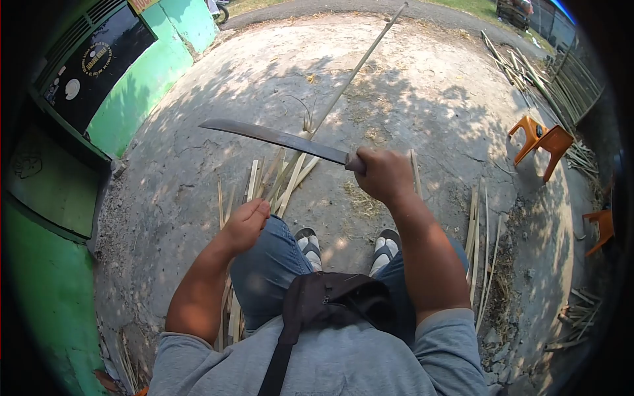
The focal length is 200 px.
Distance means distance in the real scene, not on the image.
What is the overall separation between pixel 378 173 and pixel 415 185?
0.600 meters

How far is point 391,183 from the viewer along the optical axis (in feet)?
1.040

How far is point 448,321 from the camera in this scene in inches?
8.72

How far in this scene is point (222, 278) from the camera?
0.302 m

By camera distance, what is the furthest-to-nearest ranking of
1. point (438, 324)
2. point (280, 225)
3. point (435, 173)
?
1. point (435, 173)
2. point (280, 225)
3. point (438, 324)

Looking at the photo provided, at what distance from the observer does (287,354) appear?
20.6cm

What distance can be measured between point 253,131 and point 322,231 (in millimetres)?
553

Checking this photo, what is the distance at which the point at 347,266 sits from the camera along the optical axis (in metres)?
0.759

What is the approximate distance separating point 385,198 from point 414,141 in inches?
29.22

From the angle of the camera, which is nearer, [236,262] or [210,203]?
[236,262]

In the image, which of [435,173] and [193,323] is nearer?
[193,323]

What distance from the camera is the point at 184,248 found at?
0.807 meters

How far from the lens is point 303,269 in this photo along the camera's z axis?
46.1 cm

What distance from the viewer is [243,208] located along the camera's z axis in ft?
1.062

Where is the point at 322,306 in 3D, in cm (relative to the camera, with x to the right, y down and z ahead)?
(0.7, 16.8, 29.4)

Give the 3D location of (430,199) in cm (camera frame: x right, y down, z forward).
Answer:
(49.6, -0.9, 80.3)

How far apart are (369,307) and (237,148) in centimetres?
99.9

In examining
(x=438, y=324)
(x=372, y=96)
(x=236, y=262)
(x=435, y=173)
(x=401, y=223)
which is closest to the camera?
(x=438, y=324)

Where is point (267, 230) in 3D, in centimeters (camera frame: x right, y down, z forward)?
(-11.0, 6.2, 43.1)

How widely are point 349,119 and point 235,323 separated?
1104 mm

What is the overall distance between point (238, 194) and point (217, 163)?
26.0 centimetres

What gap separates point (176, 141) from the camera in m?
1.091

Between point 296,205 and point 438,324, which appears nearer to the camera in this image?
point 438,324
